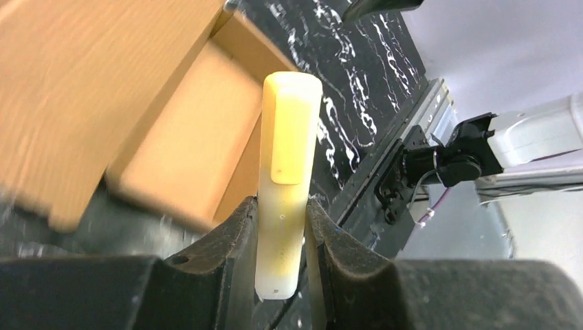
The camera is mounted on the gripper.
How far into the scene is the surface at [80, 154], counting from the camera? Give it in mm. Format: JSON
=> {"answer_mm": 163}
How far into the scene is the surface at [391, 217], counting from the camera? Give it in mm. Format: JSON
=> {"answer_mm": 466}
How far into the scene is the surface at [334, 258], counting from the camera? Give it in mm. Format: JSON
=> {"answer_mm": 73}
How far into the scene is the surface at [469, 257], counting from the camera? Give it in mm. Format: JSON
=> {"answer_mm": 649}
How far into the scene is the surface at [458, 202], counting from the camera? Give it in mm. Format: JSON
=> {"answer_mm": 649}
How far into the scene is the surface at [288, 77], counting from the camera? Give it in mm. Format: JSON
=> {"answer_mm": 115}
